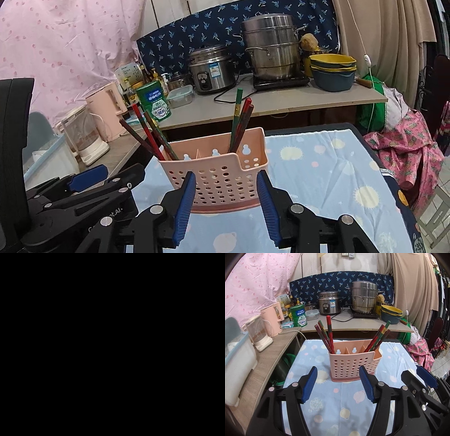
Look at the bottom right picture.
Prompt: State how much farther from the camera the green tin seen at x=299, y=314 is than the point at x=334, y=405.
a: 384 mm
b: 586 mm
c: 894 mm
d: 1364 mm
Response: a: 384 mm

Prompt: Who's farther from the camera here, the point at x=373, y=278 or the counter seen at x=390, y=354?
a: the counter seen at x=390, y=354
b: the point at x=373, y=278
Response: b: the point at x=373, y=278

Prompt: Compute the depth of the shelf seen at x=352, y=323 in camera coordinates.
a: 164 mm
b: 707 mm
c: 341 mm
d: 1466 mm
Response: b: 707 mm

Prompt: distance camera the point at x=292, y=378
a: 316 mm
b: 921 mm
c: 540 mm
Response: a: 316 mm

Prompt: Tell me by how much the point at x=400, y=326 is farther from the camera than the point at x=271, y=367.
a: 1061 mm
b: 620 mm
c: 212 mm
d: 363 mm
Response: d: 363 mm

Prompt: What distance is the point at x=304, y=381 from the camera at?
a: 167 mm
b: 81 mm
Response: b: 81 mm

